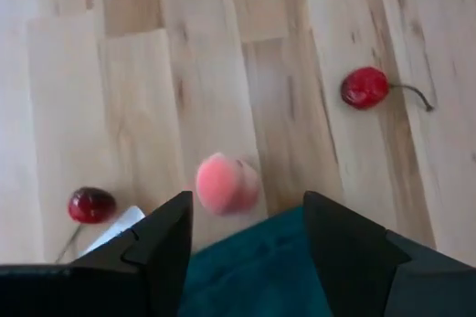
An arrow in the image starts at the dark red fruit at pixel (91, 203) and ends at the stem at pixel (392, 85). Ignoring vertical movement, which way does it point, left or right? Right
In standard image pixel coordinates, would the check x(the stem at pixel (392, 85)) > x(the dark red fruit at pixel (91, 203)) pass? Yes
